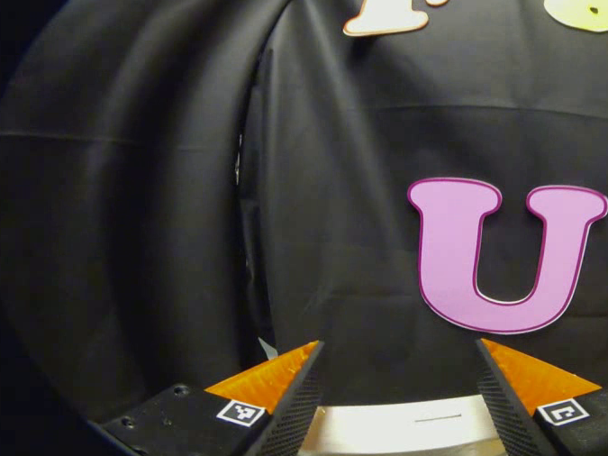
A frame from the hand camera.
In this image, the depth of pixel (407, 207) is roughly 0.492m.
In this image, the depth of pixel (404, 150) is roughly 0.473m.
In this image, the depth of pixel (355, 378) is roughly 0.552m.
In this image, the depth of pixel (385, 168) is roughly 0.496m.
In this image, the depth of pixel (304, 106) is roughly 0.517m.
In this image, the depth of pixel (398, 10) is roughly 0.429m.
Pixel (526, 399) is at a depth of 0.062m.
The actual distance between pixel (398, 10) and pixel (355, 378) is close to 0.918m.
